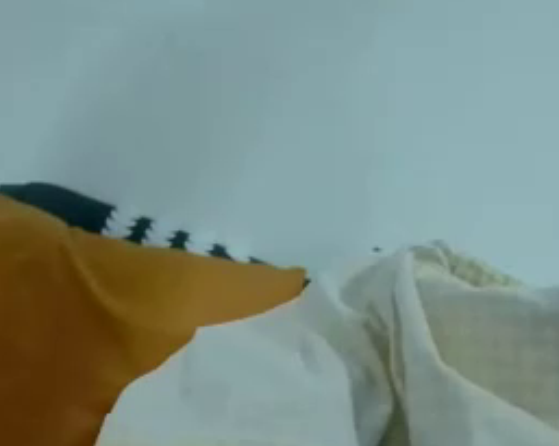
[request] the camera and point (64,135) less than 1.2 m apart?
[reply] yep
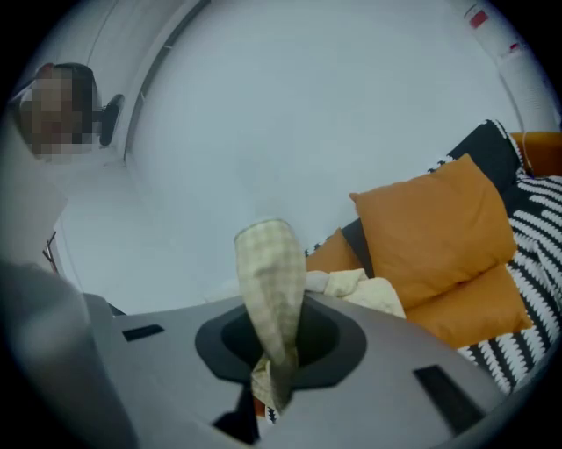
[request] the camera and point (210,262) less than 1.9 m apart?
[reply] yep
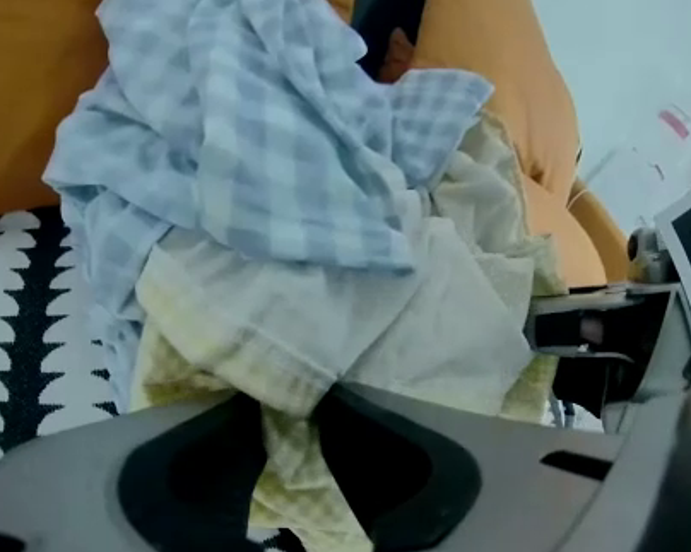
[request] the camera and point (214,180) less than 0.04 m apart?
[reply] nope
